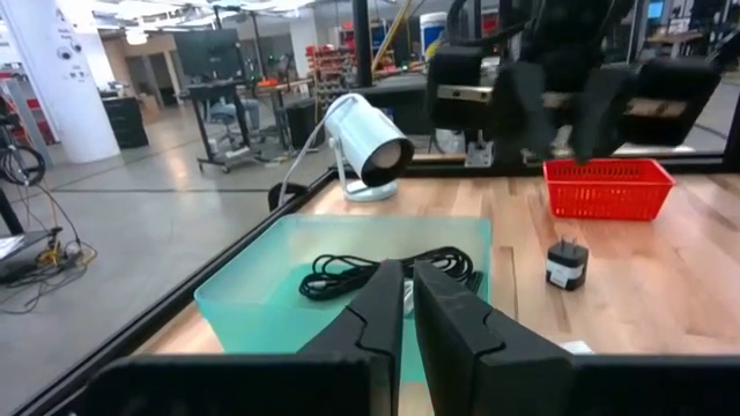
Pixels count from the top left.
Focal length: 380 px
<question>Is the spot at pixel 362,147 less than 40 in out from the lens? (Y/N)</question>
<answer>Y</answer>
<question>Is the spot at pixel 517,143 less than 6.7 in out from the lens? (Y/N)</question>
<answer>N</answer>
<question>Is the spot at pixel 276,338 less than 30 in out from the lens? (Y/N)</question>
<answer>Y</answer>
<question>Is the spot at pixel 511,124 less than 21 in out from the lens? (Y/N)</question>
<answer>Y</answer>
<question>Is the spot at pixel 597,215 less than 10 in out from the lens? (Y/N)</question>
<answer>N</answer>
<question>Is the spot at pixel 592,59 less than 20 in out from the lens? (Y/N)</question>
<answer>Y</answer>
